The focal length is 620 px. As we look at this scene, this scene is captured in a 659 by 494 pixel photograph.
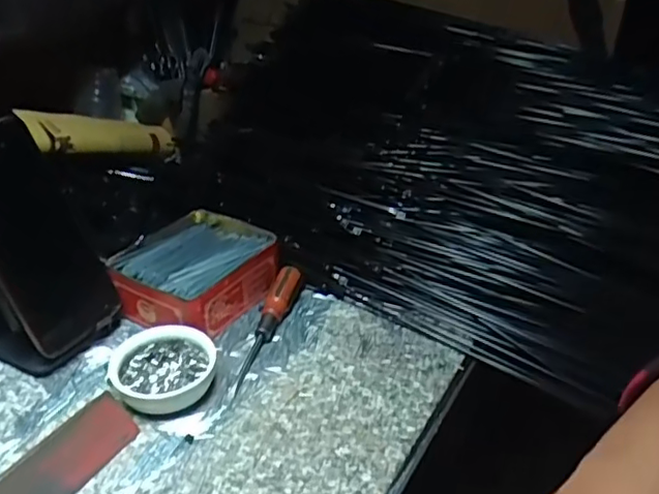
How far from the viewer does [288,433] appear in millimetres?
419

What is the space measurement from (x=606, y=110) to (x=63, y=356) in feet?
1.73

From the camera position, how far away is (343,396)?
1.479 ft

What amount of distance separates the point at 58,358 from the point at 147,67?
452 millimetres

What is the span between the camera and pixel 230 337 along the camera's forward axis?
0.50 meters

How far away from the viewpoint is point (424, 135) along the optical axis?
24.88 inches

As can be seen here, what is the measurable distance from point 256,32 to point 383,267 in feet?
1.33

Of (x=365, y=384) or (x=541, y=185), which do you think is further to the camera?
(x=541, y=185)

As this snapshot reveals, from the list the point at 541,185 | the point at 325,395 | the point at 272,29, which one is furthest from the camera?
the point at 272,29

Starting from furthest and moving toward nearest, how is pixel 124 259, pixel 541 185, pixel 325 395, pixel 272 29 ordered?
1. pixel 272 29
2. pixel 541 185
3. pixel 124 259
4. pixel 325 395

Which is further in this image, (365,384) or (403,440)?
(365,384)

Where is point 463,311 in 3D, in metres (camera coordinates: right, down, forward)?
(0.113, 0.055, 0.523)

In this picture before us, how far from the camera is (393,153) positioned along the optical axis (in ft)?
2.04

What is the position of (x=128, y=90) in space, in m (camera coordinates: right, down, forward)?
(-0.259, -0.202, 0.800)

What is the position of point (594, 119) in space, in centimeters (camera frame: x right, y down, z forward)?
(24.6, -11.9, 57.6)

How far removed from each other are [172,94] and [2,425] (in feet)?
1.54

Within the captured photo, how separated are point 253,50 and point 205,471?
58.7 cm

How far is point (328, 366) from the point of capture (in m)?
0.48

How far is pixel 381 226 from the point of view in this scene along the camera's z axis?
1.927ft

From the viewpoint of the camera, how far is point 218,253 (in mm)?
537

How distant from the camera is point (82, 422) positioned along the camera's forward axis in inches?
15.69

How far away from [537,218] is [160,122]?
504 millimetres

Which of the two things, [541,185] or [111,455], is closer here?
[111,455]
